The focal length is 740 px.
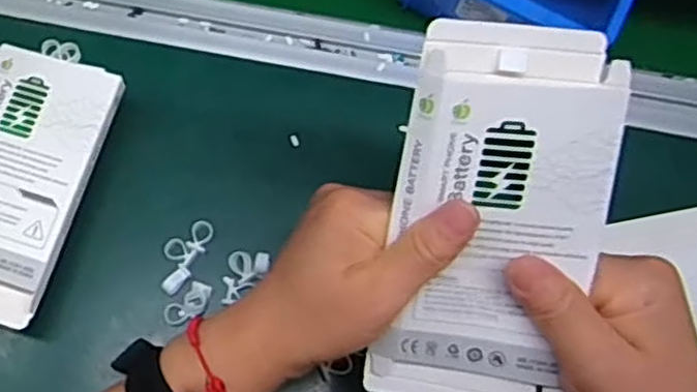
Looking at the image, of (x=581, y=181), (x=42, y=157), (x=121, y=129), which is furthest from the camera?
(x=121, y=129)

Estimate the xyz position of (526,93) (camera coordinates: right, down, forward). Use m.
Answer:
(0.069, -0.041, 0.309)

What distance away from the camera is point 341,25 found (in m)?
0.502

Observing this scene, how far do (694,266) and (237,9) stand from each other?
1.046ft

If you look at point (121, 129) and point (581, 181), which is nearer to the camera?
point (581, 181)

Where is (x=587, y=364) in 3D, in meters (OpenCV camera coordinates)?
(0.095, 0.069, 0.324)

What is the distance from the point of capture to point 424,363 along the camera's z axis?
0.350 metres

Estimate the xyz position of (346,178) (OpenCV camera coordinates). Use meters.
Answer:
(-0.002, -0.011, 0.450)

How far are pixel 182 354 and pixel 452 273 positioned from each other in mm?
126

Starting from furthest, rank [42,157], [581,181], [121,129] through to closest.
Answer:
[121,129] → [42,157] → [581,181]

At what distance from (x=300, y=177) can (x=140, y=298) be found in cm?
12.1

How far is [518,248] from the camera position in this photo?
1.082 feet

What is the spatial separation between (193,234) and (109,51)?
14.1 centimetres

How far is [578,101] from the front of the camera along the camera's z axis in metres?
0.316

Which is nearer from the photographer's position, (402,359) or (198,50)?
(402,359)

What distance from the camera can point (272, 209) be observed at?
1.456ft

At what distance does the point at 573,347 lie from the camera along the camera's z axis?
32.6cm

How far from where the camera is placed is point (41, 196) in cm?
38.8

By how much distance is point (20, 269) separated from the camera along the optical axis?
0.375 m

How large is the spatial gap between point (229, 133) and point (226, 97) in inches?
1.05

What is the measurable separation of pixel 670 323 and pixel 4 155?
0.337 m

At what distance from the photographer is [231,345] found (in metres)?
0.324

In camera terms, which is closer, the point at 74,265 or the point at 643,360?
the point at 643,360
